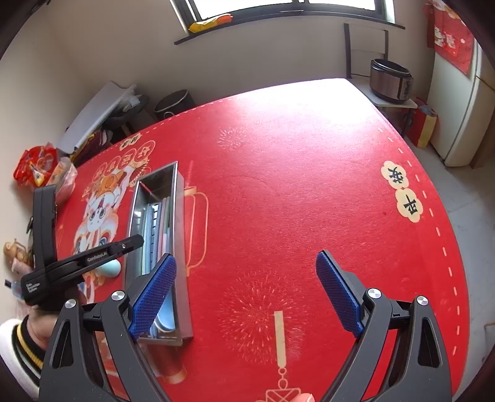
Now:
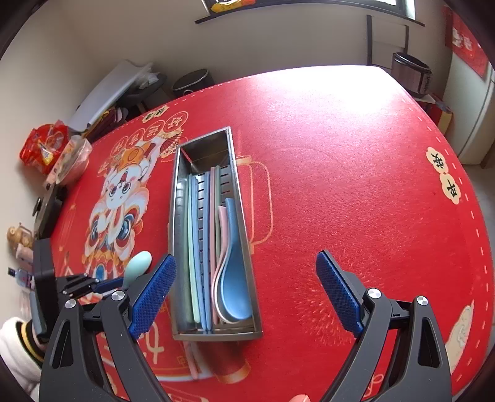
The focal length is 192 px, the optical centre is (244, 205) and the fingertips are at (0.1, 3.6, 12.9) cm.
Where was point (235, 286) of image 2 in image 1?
[168, 302]
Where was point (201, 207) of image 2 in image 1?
[153, 234]
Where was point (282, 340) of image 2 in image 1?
[209, 352]
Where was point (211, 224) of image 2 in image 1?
[158, 249]
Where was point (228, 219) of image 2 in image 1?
[167, 245]
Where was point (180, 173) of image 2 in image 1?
[138, 203]
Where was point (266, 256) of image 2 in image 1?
[198, 278]
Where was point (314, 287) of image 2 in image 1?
[236, 309]
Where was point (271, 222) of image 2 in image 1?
[204, 248]
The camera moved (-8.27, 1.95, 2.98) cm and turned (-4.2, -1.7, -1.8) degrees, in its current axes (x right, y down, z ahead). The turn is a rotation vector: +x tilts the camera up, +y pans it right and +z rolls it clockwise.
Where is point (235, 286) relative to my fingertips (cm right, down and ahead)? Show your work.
In image 1: (168, 302)
Lens distortion: too large to triangulate
Depth ≈ 18.5 cm
Right of the camera ≈ -0.9 cm
Down from the camera ≈ 8.3 cm
From the fingertips = (right, down, depth) - fingertips = (-0.9, 8.3, 18.5) - (0.1, 3.6, 12.9) = (-1.0, 4.7, 5.6) cm
Would closing now pinch that exact spot? no
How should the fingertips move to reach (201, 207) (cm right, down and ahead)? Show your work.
In image 1: (153, 234)
Lens distortion: too large to triangulate
Depth ≈ 27.3 cm
Right of the camera = (x - centre x) × depth / focal length = (201 - 244) × 27.3 / 192 = -6.1 cm
Down from the camera = (y - centre y) × depth / focal length = (207 - 205) × 27.3 / 192 = 0.3 cm
From the fingertips = (right, down, depth) - fingertips = (-6.1, 0.3, 27.3) - (0.1, 3.6, 12.9) = (-6.2, -3.3, 14.4) cm
Would closing now pinch that exact spot? no
